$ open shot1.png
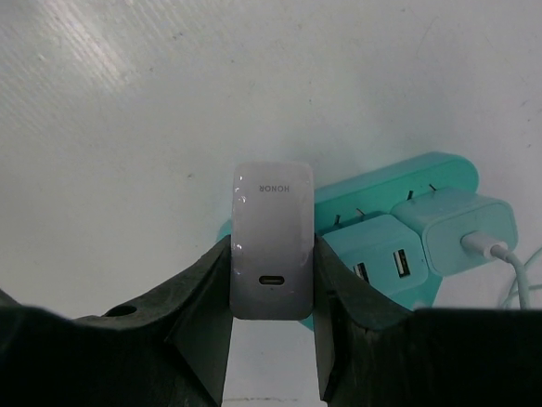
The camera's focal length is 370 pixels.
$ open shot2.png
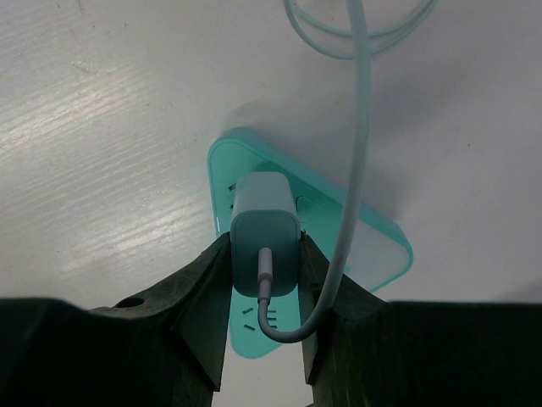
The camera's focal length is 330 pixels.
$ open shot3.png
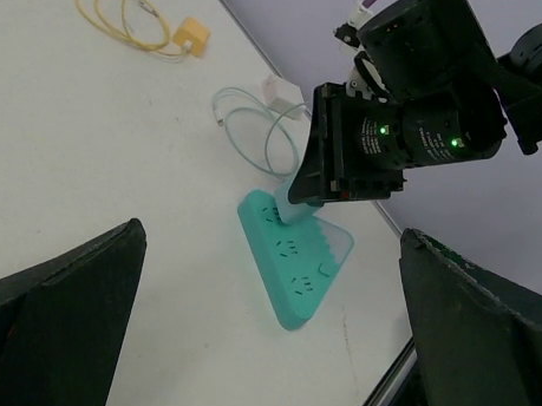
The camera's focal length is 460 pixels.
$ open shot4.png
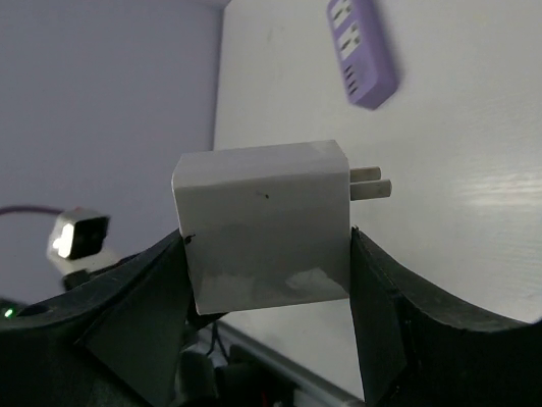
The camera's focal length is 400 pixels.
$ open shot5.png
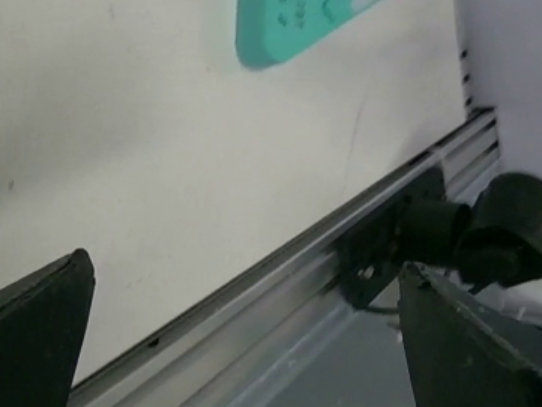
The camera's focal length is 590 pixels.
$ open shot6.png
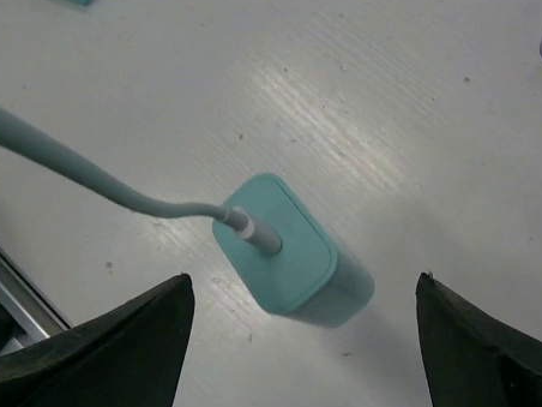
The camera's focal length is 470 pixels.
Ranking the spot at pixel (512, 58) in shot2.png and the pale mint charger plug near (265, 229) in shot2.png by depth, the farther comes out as the spot at pixel (512, 58) in shot2.png.
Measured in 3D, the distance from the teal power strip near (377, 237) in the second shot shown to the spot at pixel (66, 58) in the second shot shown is 20.1 cm.
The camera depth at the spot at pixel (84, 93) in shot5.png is 30.3 cm.
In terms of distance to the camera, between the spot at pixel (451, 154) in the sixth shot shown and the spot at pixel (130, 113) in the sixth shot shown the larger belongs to the spot at pixel (130, 113) in the sixth shot shown.
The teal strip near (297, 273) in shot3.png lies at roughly 47.3 cm from the camera.
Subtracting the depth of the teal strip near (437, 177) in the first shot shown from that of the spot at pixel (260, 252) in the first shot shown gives -6.6 cm.
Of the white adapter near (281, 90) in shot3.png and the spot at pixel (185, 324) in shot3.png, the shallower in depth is the spot at pixel (185, 324) in shot3.png.
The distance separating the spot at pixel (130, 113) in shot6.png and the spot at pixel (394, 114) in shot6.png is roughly 17.3 cm.
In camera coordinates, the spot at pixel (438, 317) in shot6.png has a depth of 11.5 cm.
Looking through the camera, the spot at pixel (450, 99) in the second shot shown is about 21.9 cm away.
